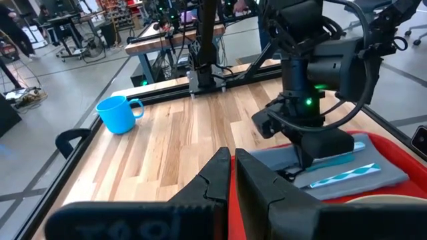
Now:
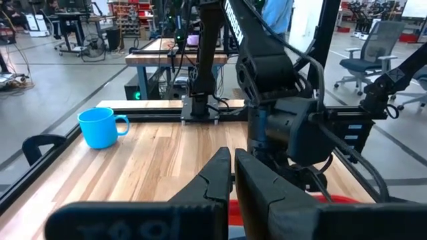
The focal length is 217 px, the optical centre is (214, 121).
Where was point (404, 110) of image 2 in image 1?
[421, 44]
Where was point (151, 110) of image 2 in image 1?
[161, 90]
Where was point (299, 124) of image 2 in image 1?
moved
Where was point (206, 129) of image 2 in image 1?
[215, 98]
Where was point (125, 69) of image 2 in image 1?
[127, 61]
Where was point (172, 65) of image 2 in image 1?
[171, 46]
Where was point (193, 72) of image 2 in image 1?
[195, 45]
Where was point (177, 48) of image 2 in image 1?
[172, 28]
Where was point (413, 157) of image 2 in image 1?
out of view
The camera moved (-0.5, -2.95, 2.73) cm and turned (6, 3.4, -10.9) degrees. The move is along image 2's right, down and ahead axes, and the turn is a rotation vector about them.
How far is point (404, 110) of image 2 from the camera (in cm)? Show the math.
Match in image 1: (421, 44)
Lens distortion: small
With the camera's turn undone = (421, 44) rotated by (-6, -3.4, 10.9) degrees = (402, 108)
Disparity in x = 402 - 404 = -2 px, too small to triangulate
Estimated depth ~ 273.2 cm
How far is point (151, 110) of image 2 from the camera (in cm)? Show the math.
Match in image 1: (161, 90)
Lens distortion: small
With the camera's turn undone = (161, 90) rotated by (-6, -3.4, 10.9) degrees = (153, 102)
Disparity in y = 102 - 110 = -8 px, too small to triangulate
Estimated depth ~ 76.4 cm
